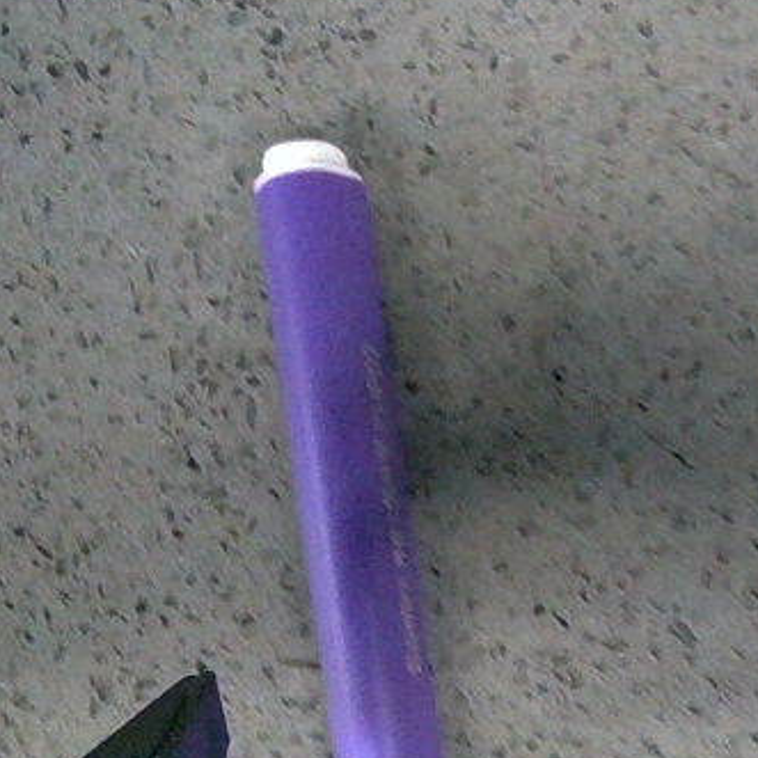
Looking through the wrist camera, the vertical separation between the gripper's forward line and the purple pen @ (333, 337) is 2.9 centimeters up.
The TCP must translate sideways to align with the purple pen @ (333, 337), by 3.0 centimeters left.
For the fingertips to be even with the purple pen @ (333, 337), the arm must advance 3.9 centimeters.
